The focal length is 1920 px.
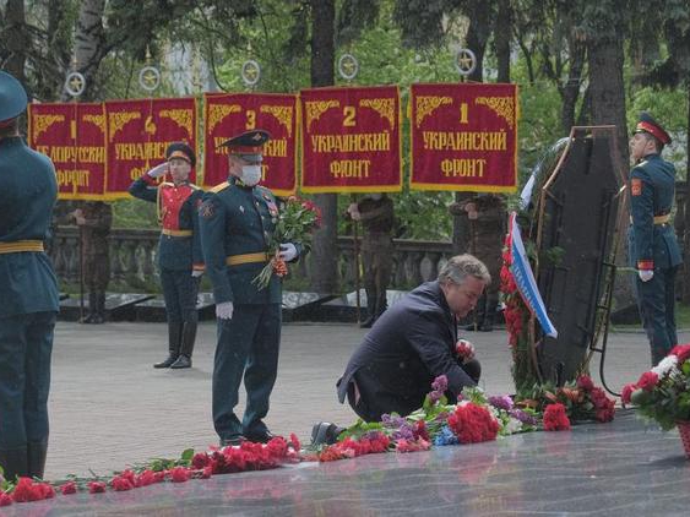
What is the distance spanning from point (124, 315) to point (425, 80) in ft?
45.2

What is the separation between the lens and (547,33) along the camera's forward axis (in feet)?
91.1

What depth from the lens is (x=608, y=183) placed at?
1223 centimetres

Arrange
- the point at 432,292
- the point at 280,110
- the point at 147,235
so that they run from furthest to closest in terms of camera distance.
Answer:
the point at 147,235 > the point at 280,110 > the point at 432,292

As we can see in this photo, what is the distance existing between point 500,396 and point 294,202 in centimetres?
187

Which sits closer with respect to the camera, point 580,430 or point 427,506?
point 427,506

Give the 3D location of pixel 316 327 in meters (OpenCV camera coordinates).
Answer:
(-0.33, 0.82, 22.75)

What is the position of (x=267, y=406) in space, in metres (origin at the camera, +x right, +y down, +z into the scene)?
(-0.48, 0.91, 11.87)

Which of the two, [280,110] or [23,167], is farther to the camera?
[280,110]

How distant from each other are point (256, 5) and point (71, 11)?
4732 millimetres

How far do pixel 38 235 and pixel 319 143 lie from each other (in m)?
12.8

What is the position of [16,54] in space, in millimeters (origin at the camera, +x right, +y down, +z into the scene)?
(-5089, -3162, 29808)

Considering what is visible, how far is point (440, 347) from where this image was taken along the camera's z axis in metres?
10.9

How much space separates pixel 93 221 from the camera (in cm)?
2390

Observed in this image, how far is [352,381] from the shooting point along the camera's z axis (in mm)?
11187

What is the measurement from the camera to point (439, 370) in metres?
10.9

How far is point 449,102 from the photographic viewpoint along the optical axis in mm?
21154

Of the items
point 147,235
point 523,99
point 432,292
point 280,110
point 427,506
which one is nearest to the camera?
point 427,506

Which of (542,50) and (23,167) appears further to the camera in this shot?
(542,50)

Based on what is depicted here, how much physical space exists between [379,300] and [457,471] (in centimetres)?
1308

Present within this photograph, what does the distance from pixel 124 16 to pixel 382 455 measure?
1796 centimetres

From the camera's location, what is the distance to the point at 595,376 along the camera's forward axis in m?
15.6

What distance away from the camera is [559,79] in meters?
34.6
